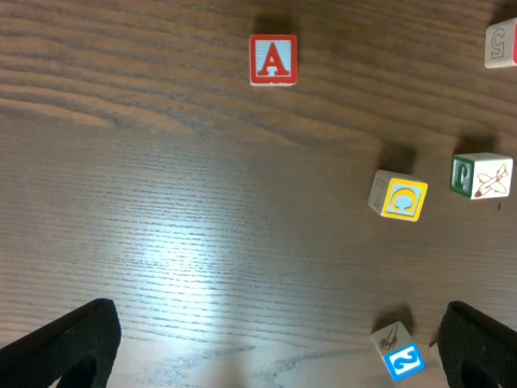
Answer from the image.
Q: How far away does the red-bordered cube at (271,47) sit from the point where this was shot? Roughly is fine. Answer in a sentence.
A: Judging by eye, the red-bordered cube at (271,47) is 22 cm from the camera.
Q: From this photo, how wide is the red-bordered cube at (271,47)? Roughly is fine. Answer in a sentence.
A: The true width of the red-bordered cube at (271,47) is 3 cm.
